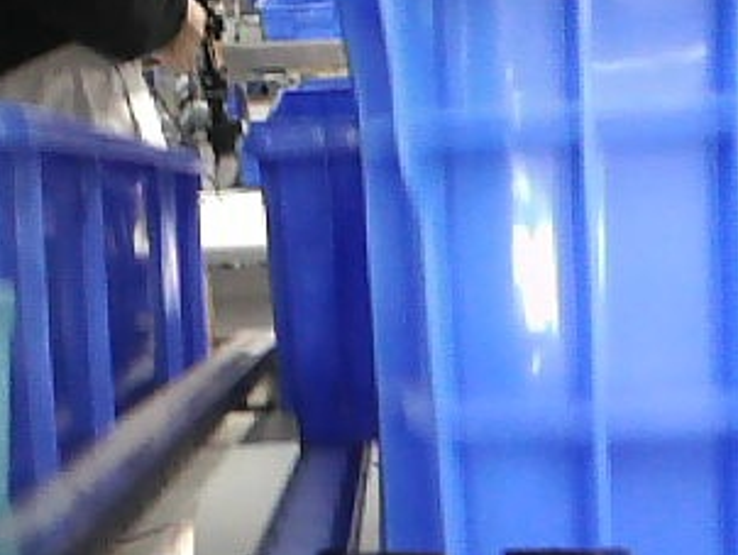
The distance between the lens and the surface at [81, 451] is 22.6 inches.
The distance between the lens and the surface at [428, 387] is 9.2 inches.
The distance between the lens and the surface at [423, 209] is 9.0 inches.
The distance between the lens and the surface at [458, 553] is 9.5 inches.
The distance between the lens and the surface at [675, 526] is 9.3 inches.
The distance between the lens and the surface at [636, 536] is 9.3 inches.
